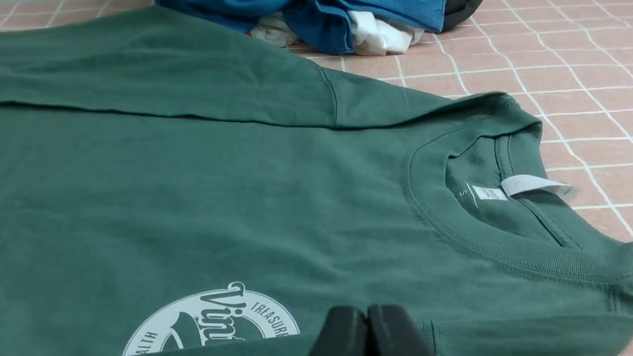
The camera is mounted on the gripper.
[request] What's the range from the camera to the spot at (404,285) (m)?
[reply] 0.336 metres
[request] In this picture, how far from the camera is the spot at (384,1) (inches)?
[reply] 22.5 inches
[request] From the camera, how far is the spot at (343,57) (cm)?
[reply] 58.3 centimetres
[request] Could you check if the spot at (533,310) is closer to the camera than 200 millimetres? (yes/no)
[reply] No
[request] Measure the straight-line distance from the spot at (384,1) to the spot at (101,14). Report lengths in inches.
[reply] 12.4 inches
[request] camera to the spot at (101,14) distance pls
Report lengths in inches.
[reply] 27.7 inches
